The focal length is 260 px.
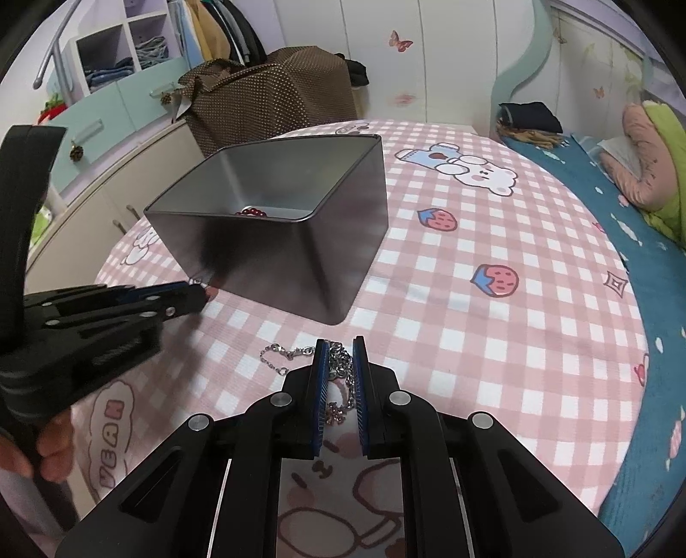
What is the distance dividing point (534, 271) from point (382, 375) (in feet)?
0.432

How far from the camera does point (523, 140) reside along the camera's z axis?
34.95 inches

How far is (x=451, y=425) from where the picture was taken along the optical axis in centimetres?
6.7

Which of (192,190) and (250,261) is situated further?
(192,190)

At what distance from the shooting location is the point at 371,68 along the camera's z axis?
3.555 ft

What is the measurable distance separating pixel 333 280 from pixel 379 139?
8.7 cm

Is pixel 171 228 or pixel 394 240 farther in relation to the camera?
pixel 394 240

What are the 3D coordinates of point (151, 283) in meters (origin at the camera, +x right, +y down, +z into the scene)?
(-0.173, -0.002, 0.202)

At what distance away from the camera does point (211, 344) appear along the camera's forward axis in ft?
0.487

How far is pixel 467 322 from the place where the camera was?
129mm

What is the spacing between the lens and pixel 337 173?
0.176m

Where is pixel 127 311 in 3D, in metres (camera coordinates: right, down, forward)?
(-0.095, 0.012, 0.091)

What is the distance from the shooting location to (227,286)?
167 millimetres

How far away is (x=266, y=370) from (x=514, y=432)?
0.128 meters

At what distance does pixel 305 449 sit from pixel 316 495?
5.2 cm

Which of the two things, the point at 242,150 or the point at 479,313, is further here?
the point at 242,150

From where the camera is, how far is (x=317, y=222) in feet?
0.318
